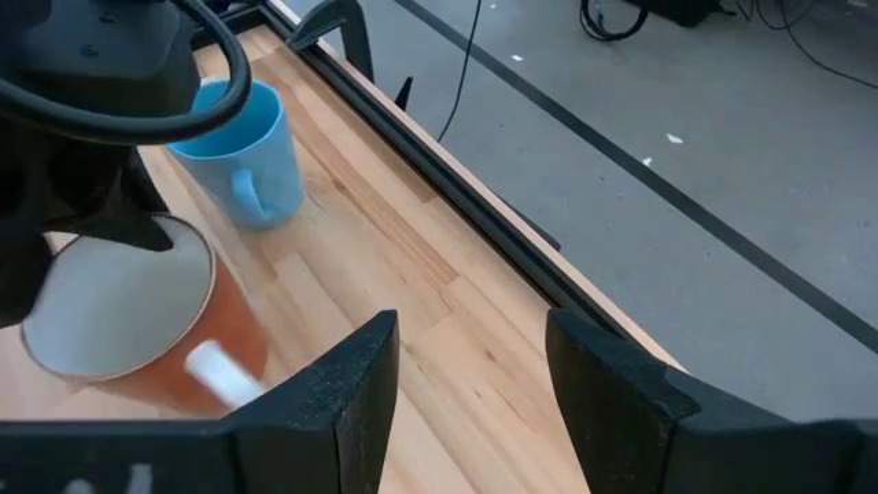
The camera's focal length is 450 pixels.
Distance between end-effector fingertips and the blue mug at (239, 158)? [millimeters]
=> 265 mm
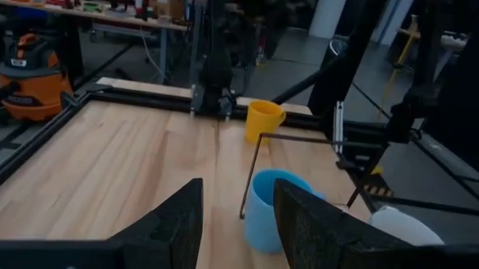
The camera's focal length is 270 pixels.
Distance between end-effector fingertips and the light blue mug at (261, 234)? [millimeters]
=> 296 mm
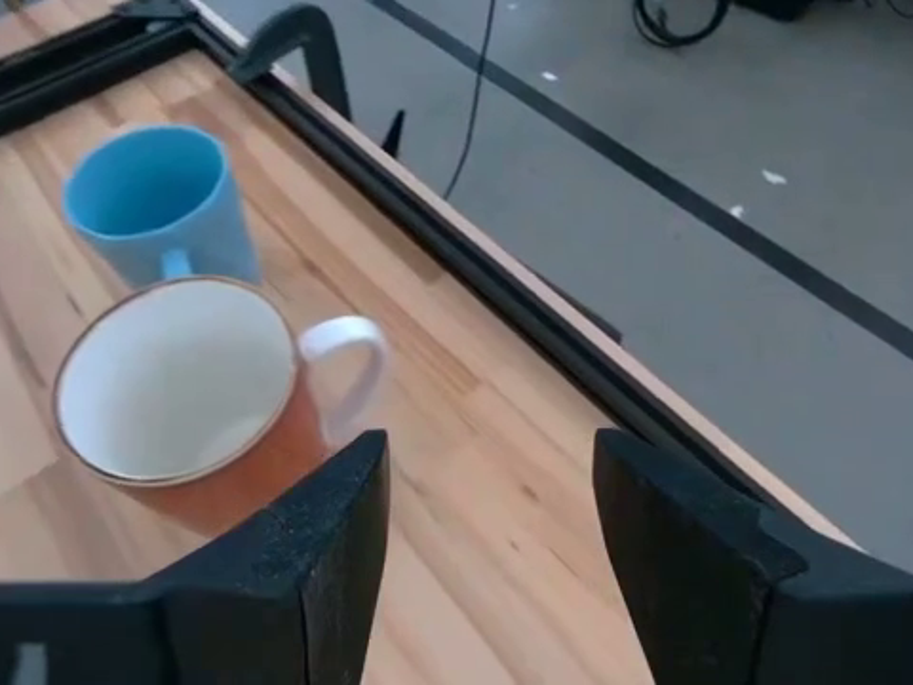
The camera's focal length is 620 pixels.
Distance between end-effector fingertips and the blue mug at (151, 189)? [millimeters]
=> 348 mm
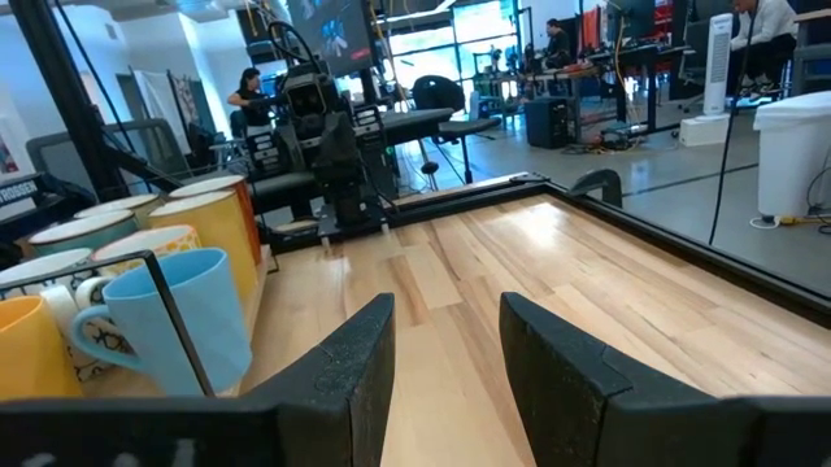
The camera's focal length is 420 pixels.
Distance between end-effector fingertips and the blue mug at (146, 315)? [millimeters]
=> 257 mm
